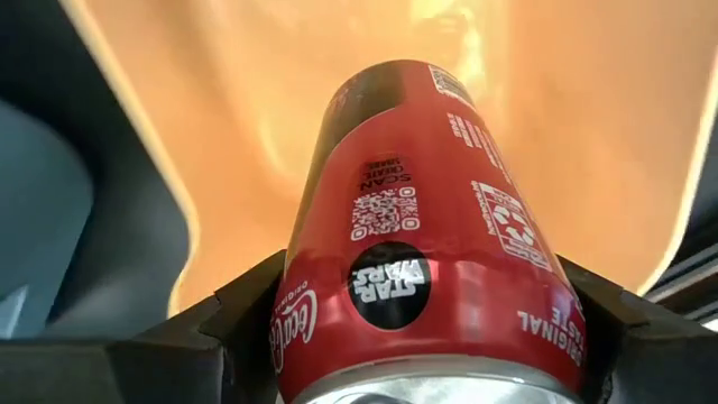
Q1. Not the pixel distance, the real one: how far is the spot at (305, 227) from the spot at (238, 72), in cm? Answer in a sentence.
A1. The vector from the spot at (305, 227) to the spot at (238, 72) has a length of 15.4 cm.

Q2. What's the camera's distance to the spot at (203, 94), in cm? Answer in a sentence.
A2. The estimated depth of the spot at (203, 94) from the camera is 18.6 cm.

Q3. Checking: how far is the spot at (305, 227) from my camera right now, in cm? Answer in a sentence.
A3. Relative to the camera, the spot at (305, 227) sits at a depth of 8.0 cm.

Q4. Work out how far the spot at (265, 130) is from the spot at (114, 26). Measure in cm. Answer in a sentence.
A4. The segment joining the spot at (265, 130) and the spot at (114, 26) has a length of 9.0 cm.

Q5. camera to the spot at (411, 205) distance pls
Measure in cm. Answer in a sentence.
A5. Measured from the camera, the spot at (411, 205) is 7.1 cm away.

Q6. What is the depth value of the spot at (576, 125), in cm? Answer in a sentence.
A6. The spot at (576, 125) lies at roughly 15.3 cm from the camera.

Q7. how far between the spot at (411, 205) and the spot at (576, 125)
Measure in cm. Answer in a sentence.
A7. In the real scene, the spot at (411, 205) and the spot at (576, 125) are separated by 11.9 cm, point to point.

